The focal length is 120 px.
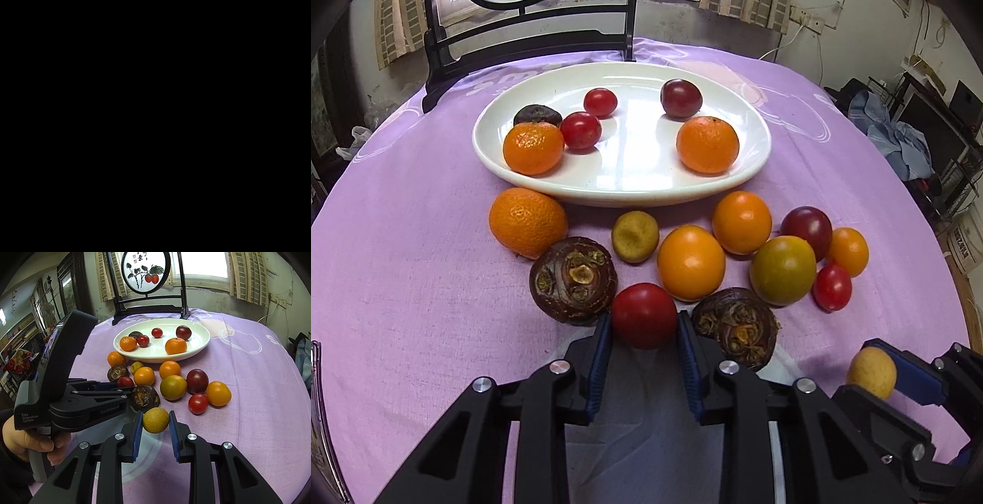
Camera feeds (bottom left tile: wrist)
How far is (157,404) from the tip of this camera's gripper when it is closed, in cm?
4.7

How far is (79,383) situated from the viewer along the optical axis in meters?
0.148

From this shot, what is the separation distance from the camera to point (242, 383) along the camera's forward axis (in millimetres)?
184

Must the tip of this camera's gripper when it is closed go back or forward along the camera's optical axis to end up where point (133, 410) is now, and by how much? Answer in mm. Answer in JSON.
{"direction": "forward", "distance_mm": 53}

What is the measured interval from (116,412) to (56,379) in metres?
0.068

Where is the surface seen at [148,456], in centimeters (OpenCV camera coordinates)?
(-1.0, 9.2, 13.1)

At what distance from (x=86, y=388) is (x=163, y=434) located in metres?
0.133

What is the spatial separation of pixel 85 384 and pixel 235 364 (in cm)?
29.1

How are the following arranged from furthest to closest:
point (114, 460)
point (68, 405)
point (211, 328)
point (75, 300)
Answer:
1. point (75, 300)
2. point (211, 328)
3. point (68, 405)
4. point (114, 460)

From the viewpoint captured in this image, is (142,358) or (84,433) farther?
(142,358)

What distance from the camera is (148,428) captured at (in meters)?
0.108

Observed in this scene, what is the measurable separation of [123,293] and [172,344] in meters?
1.150

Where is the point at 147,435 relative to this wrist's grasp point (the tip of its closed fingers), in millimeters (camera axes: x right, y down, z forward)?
(-14, 34, 23)

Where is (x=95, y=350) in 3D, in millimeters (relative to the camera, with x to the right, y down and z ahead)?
(-200, -111, 347)

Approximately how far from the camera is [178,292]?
82.7cm

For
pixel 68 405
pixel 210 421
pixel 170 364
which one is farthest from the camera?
pixel 170 364

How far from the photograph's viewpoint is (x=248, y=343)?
26.2cm

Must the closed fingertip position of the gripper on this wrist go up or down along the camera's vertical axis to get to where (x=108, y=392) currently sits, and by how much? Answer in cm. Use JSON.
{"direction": "up", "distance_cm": 2.7}

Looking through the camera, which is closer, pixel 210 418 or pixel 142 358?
pixel 210 418

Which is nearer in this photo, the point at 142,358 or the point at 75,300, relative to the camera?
the point at 142,358

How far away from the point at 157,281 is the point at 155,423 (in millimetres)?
496

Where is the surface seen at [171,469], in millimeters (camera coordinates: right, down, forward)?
(19, 103, 116)

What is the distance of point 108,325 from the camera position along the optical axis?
0.519m

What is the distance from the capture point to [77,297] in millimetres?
945

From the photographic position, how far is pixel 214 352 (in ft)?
0.850

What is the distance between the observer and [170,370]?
0.194 metres

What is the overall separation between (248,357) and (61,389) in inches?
13.60
